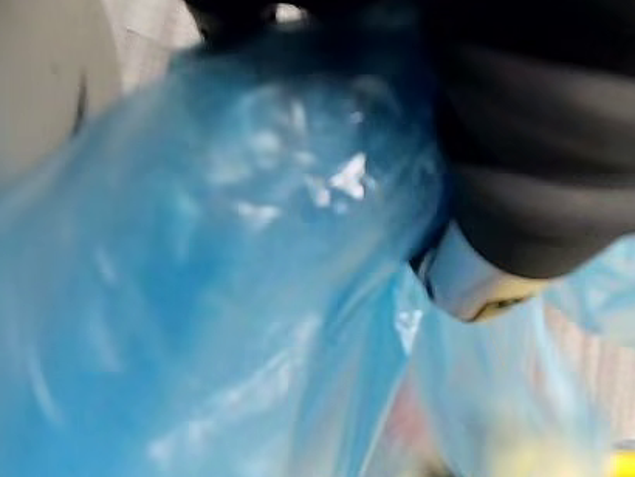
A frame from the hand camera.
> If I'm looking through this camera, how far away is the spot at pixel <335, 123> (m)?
0.080 metres
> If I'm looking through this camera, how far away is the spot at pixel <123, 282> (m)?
0.085 metres
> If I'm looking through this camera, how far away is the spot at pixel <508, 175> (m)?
0.061 metres
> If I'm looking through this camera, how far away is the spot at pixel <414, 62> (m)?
0.081 metres
